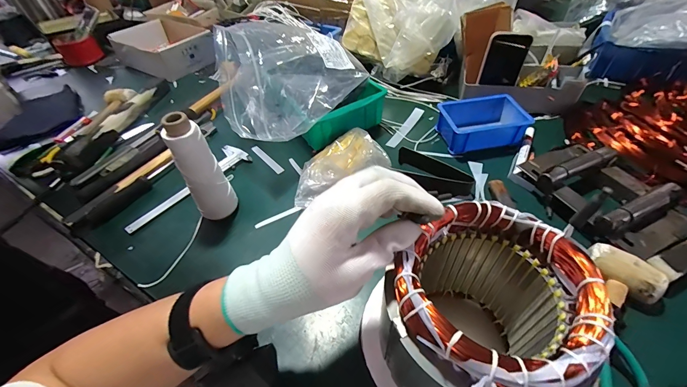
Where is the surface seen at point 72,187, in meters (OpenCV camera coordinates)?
(-0.491, -0.011, 0.559)

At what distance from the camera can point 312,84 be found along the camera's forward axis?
1.872ft

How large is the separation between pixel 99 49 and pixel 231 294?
3.517 ft

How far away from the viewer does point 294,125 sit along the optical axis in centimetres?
55.9

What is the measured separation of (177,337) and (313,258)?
142mm

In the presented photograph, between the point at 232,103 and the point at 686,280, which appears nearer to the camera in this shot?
the point at 686,280

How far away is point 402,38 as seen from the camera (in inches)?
26.03

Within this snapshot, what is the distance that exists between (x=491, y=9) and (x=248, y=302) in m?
0.657

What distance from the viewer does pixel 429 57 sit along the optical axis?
2.331 feet

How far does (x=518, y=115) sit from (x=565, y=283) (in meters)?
0.427

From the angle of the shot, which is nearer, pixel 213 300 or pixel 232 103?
pixel 213 300

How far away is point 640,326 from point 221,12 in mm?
1254

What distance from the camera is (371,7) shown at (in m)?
0.713

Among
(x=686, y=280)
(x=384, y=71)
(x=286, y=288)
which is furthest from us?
(x=384, y=71)

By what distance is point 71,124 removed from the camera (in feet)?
2.231

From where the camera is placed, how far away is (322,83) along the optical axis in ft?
1.858

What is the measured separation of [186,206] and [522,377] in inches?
20.12

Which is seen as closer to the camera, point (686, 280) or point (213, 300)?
point (213, 300)

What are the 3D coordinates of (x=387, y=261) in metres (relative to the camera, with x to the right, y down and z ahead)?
(0.032, 0.050, 0.225)

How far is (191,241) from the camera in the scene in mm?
469

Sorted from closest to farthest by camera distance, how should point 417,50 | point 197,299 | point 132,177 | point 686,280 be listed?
point 197,299 < point 686,280 < point 132,177 < point 417,50

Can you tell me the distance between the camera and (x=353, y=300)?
0.394m

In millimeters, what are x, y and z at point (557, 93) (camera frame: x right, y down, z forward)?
(428, -200, 616)
